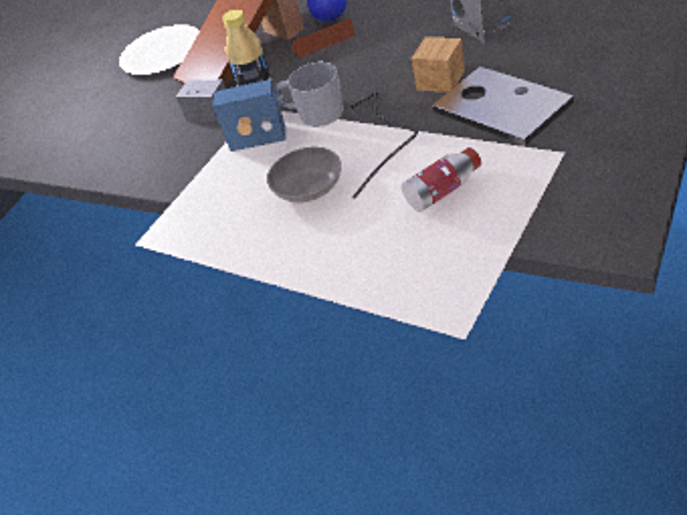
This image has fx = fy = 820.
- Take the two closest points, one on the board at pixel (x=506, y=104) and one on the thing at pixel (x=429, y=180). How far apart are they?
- 7 centimetres
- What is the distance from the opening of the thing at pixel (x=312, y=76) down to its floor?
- 7 centimetres
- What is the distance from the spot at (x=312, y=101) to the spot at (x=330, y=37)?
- 24 centimetres
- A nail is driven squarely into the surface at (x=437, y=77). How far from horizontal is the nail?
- 0 deg
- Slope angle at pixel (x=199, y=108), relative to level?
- 90 deg
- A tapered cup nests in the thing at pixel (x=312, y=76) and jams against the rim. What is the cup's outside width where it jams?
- 7 centimetres
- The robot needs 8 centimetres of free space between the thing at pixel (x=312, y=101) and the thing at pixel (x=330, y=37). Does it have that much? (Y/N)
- Y
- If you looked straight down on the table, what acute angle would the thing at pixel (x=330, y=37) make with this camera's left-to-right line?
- 20 deg
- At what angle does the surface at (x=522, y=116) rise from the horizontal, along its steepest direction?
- 0 deg
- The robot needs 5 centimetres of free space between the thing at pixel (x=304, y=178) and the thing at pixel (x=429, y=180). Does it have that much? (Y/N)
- Y
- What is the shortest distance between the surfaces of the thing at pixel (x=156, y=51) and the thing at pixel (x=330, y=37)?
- 18 centimetres
